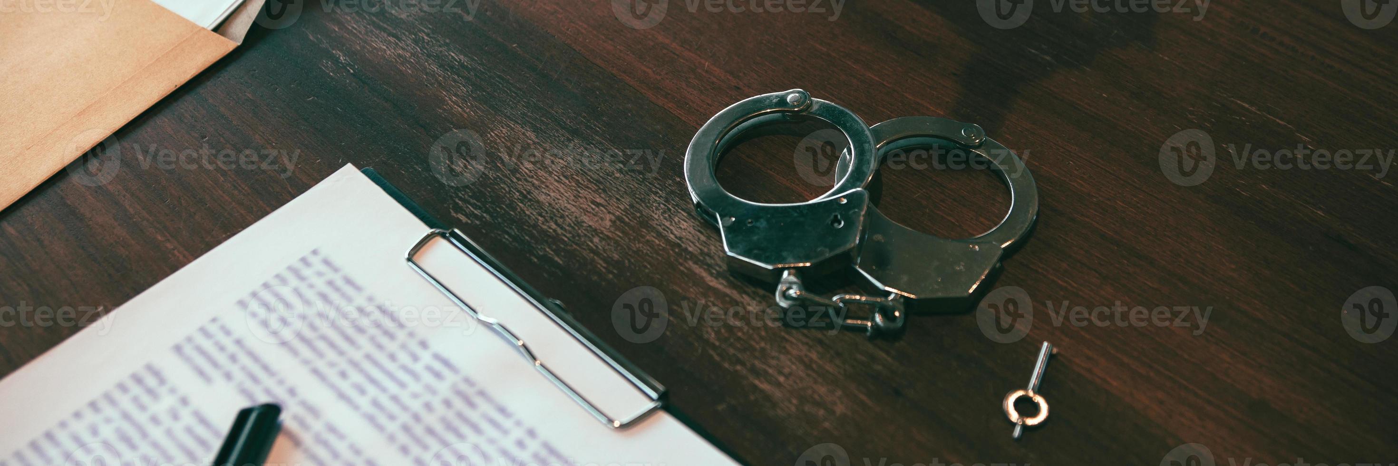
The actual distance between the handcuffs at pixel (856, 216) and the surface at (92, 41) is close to 42.4 cm.
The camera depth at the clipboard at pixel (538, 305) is 39.6 cm.
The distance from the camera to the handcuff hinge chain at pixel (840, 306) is 39.1 cm.
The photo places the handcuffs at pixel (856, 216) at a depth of 39.6 cm.
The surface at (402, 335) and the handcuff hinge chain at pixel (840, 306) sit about 19.0 cm from each other.
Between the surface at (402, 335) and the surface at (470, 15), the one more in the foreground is the surface at (402, 335).
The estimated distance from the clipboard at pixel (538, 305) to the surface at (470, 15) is 20.0 cm.
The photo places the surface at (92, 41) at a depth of 49.7 cm.
